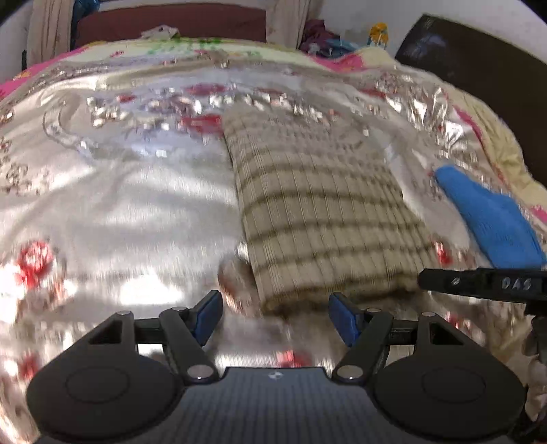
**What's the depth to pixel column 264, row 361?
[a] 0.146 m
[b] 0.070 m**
a

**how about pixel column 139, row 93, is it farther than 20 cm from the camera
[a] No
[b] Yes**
b

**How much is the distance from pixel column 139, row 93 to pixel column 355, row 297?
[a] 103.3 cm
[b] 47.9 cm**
b

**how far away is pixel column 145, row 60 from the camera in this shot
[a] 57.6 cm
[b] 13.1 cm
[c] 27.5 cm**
a

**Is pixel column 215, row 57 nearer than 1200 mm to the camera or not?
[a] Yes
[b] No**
a

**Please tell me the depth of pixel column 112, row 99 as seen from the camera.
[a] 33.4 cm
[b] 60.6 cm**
a

